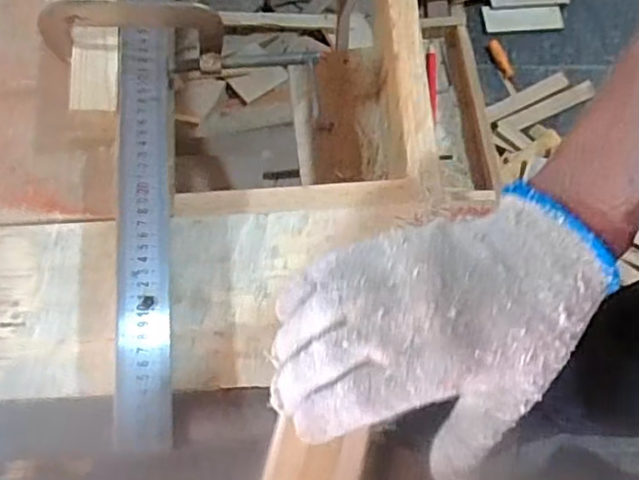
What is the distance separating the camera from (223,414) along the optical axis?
1.540 ft

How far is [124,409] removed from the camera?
0.422m

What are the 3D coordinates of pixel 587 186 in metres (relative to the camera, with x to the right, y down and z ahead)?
(0.131, -0.026, 0.306)

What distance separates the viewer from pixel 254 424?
0.471 metres

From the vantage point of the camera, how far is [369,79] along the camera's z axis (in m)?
0.730

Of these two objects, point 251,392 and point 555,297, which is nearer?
point 555,297

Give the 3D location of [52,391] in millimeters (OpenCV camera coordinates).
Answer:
(-211, 119, 467)

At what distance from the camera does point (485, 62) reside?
1499 millimetres

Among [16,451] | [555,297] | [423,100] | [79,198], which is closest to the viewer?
[555,297]

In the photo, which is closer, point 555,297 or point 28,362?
point 555,297

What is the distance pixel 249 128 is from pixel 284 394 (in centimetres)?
113.1

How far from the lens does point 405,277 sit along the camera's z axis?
29.5 cm

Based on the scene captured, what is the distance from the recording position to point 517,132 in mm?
1397

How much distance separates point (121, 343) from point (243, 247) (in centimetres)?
13.4

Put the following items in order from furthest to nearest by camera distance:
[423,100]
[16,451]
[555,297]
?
[423,100]
[16,451]
[555,297]

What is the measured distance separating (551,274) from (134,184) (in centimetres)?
32.6

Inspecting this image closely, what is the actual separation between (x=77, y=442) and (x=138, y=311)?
0.115 metres

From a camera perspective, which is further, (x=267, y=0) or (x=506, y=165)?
(x=267, y=0)

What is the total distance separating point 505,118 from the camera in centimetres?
141.2

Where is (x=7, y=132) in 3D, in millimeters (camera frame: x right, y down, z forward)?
(-286, -99, 543)

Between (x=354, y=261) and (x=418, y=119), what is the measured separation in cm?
30.1

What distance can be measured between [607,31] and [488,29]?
0.279 meters

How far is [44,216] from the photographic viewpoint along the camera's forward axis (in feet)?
1.690
